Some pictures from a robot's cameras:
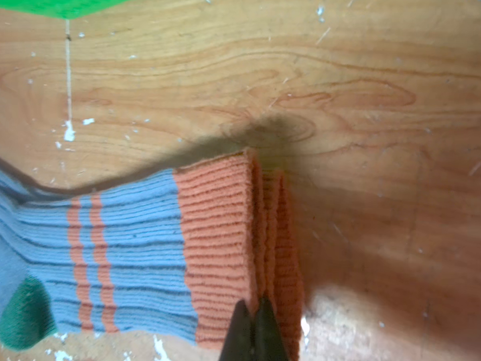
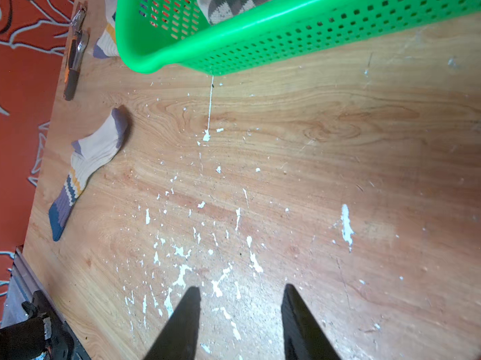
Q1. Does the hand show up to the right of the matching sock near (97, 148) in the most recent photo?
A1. yep

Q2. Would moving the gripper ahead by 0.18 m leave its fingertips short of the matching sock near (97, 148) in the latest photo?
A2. yep

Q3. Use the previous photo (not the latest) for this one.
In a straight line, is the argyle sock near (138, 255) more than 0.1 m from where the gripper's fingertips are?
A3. nope

